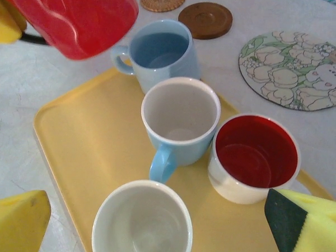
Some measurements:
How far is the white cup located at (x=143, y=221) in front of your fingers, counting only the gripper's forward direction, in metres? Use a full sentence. Ignoring sideways offset, the white cup located at (x=143, y=221) is ahead of the fingertips along the gripper's axis by 0.111 m.
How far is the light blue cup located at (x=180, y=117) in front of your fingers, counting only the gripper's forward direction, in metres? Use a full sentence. Ignoring sideways offset, the light blue cup located at (x=180, y=117) is ahead of the fingertips along the gripper's axis by 0.206 m.
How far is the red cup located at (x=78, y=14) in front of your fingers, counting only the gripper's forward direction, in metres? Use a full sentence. Ignoring sideways offset, the red cup located at (x=78, y=14) is ahead of the fingertips along the gripper's axis by 0.097 m.
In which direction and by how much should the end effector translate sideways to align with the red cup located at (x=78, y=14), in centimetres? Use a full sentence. The TCP must translate sideways to align with the red cup located at (x=78, y=14), by 5.3 cm left.
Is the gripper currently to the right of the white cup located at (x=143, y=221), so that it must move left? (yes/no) yes
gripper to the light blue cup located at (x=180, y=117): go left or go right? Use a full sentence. Horizontally, the light blue cup located at (x=180, y=117) is offset from the gripper to the right.
